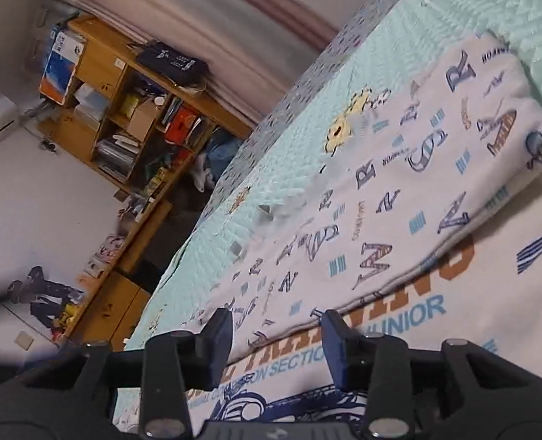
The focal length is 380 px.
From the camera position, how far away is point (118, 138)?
2.473 m

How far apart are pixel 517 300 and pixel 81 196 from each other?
9.191 feet

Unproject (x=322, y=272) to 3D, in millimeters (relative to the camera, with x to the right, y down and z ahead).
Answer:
(29, 29, 210)

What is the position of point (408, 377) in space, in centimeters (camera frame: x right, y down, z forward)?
(2.9, 3.3, 7.1)

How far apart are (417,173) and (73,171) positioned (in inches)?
112.93

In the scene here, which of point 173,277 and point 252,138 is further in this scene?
point 252,138

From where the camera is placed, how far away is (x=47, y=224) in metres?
2.192

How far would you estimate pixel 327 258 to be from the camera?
21.5cm

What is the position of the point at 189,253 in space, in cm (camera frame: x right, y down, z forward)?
(-20.9, 8.5, 95.8)

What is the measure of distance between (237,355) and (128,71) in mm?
2382

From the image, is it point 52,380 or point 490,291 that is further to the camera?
point 490,291

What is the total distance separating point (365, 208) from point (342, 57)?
737 millimetres

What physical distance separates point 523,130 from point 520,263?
0.151ft

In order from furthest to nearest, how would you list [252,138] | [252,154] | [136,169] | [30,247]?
[136,169], [30,247], [252,138], [252,154]

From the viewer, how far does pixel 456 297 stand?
111mm

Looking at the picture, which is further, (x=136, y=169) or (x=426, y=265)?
(x=136, y=169)

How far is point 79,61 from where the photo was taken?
2.154m

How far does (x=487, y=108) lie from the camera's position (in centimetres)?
13.7

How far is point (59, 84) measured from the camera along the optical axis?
2273mm

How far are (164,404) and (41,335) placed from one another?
86.84 inches

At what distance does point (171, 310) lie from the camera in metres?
0.651

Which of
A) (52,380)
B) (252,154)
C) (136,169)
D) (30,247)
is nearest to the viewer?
(52,380)

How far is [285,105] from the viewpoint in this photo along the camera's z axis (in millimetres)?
1289
